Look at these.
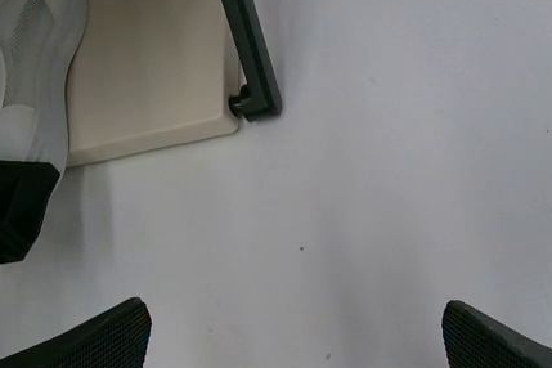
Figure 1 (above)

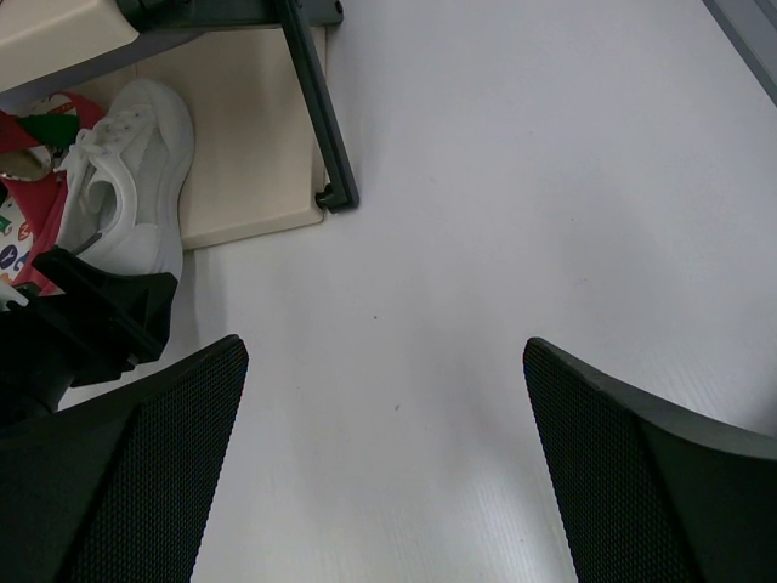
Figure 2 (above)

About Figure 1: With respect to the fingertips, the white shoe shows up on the left side of the frame.
